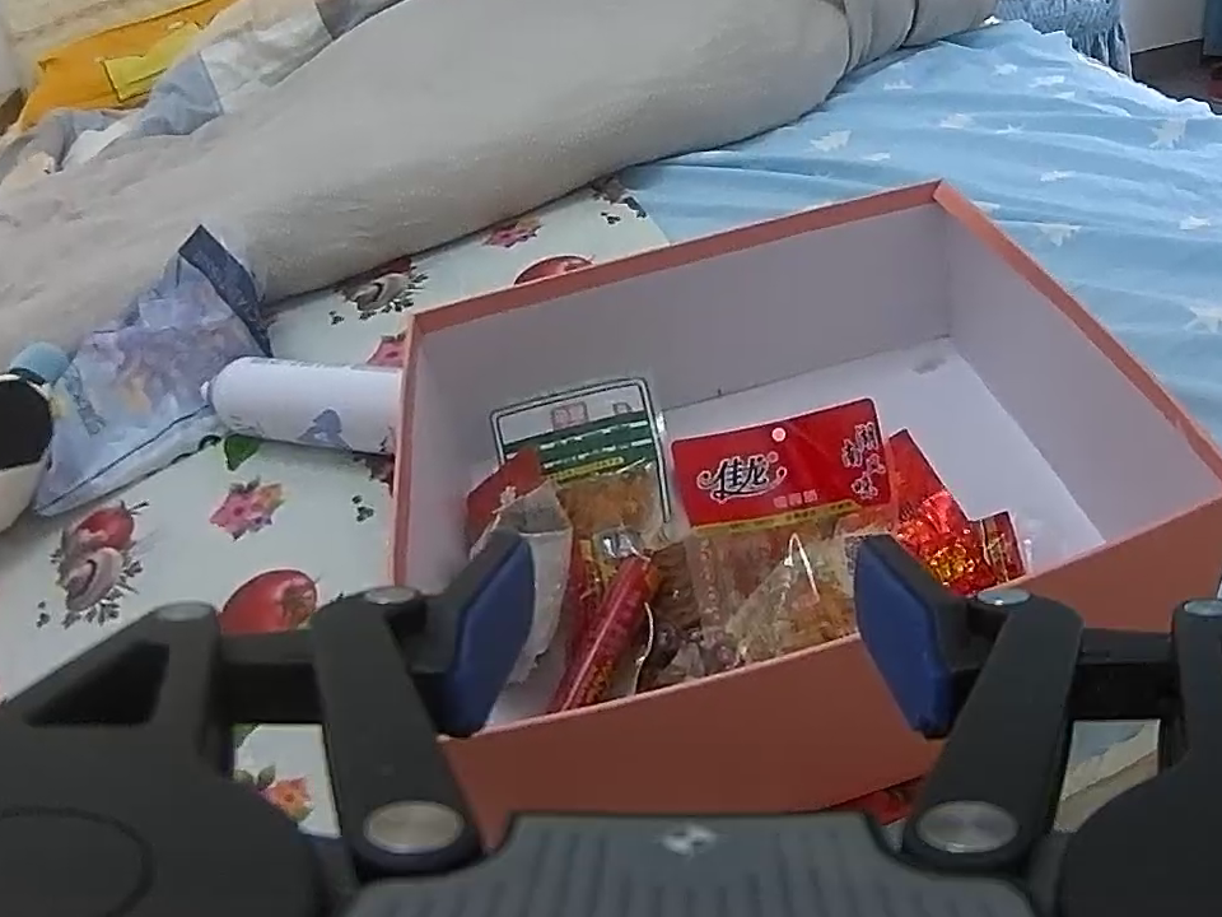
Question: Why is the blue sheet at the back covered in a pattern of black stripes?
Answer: The blue sheet doesn't have black stripes; it has a pattern of pale stars.

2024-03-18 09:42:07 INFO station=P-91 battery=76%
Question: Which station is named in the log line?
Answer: The log line names station P-91.

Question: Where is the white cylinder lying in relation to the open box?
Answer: Next to the box, on its left

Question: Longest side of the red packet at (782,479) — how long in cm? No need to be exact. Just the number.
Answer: 10

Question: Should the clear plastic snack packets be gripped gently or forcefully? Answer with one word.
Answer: Gently

